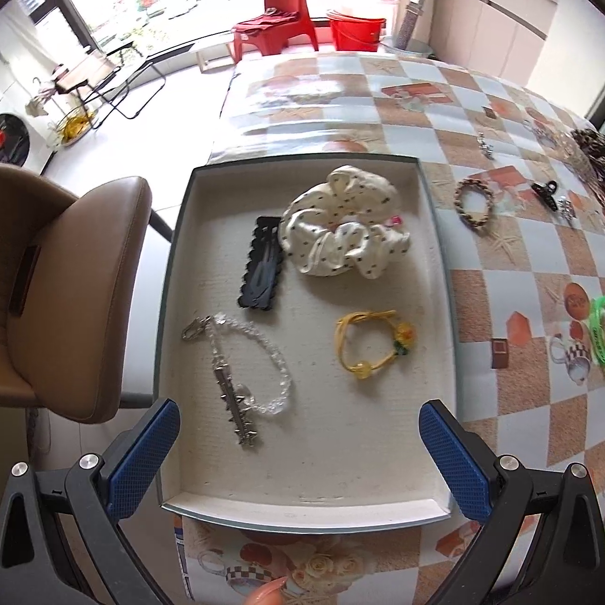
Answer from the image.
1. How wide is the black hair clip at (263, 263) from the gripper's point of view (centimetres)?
About 2.9 centimetres
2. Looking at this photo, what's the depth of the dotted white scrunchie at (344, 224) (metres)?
About 0.201 metres
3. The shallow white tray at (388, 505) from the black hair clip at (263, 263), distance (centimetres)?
About 21.6 centimetres
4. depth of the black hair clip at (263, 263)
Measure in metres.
About 0.226 metres
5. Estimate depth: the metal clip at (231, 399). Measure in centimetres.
About 20.3 centimetres
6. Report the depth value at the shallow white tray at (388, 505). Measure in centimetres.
About 17.7 centimetres
